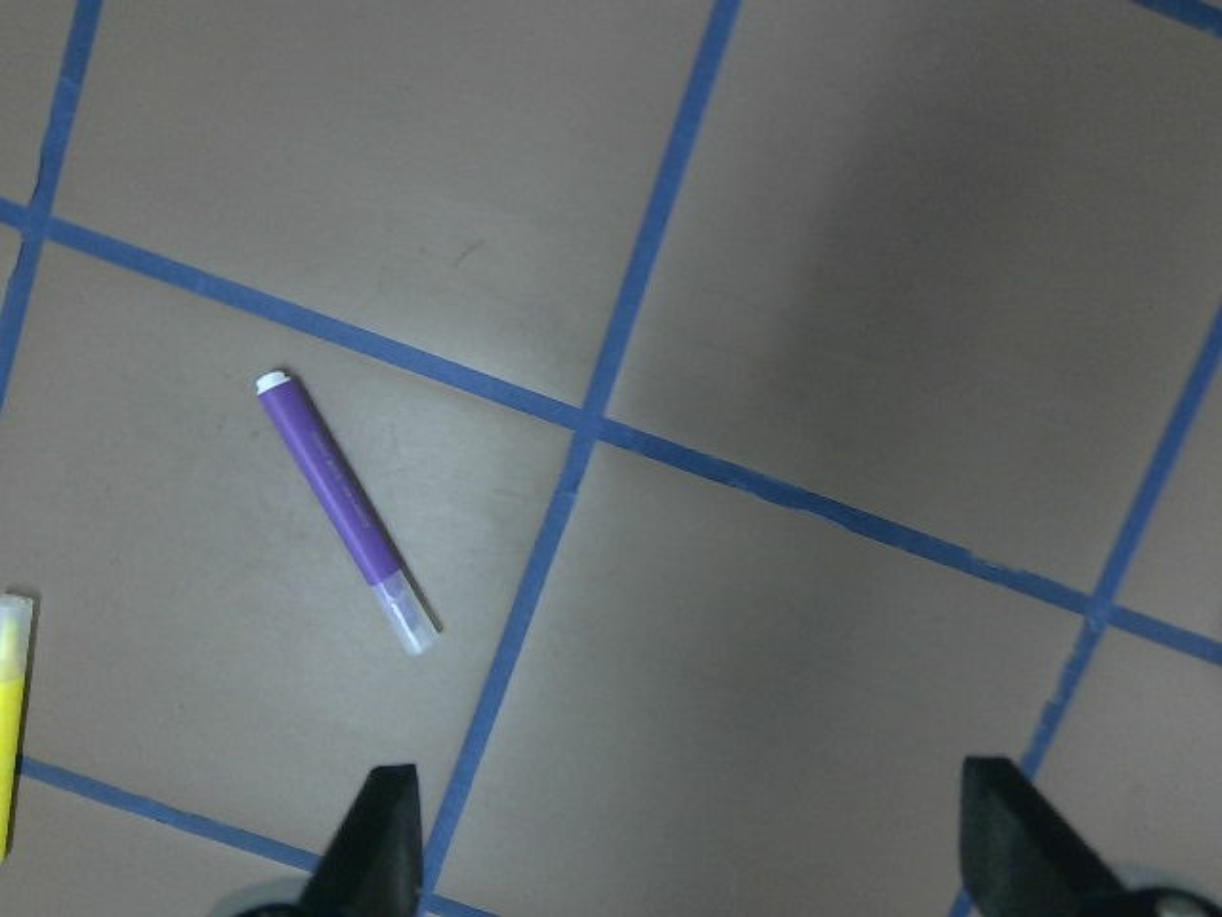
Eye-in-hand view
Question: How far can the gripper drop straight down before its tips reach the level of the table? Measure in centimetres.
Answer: 22.9

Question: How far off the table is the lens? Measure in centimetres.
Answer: 37.7

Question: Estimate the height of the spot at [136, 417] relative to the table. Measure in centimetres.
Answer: 0.0

